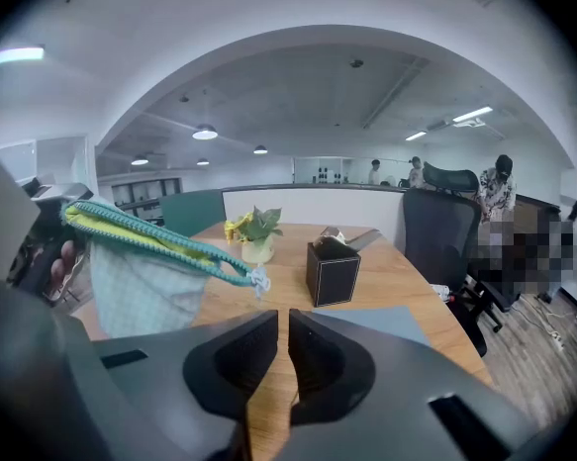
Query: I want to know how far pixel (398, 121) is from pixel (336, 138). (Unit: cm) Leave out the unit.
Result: 202.5
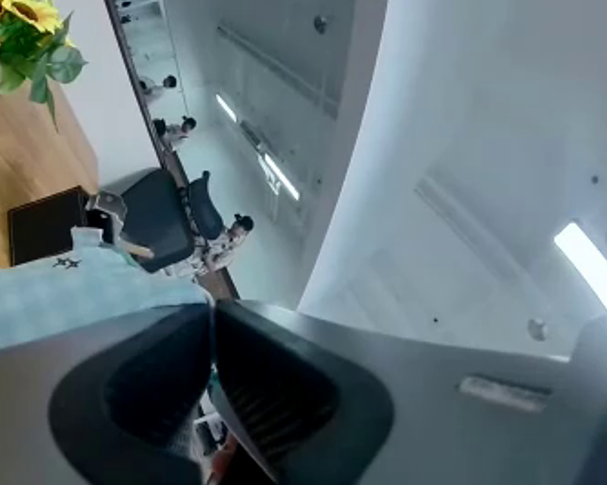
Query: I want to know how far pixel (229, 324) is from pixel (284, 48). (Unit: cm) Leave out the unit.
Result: 402.2
